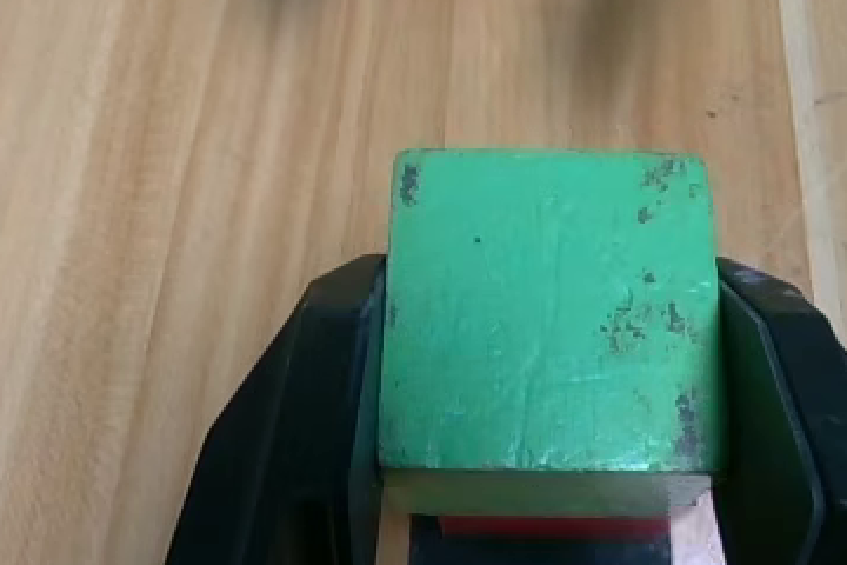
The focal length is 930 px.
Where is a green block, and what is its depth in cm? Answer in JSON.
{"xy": [554, 373], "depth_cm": 10.5}
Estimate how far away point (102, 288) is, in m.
0.198
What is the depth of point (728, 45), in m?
0.226
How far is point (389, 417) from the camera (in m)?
0.104
